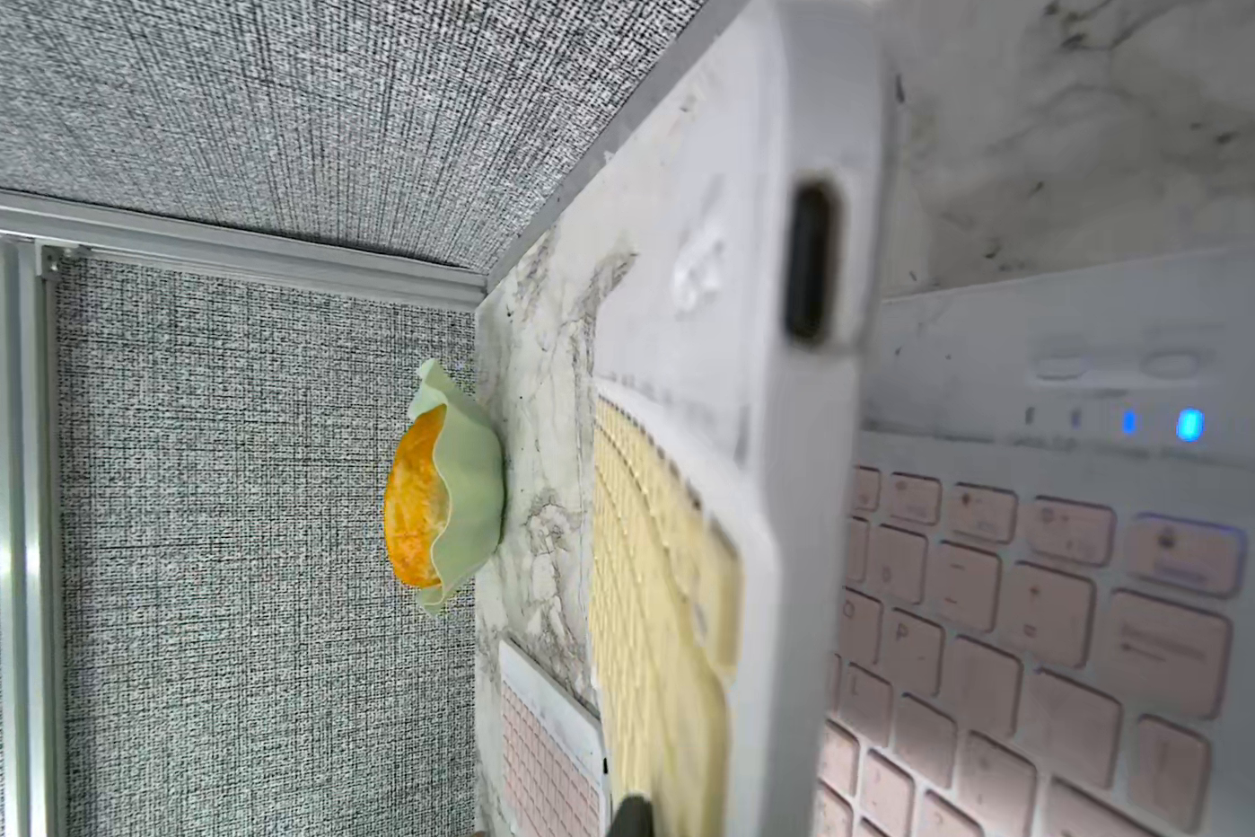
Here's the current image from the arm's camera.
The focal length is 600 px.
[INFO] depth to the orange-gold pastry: 0.510 m
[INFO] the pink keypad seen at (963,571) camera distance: 0.120 m
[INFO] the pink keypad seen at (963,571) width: 0.013 m
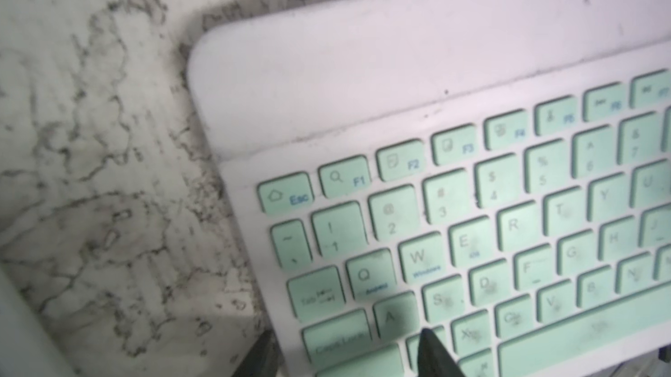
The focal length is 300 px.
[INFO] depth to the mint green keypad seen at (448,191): 0.085 m
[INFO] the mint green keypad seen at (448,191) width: 0.014 m
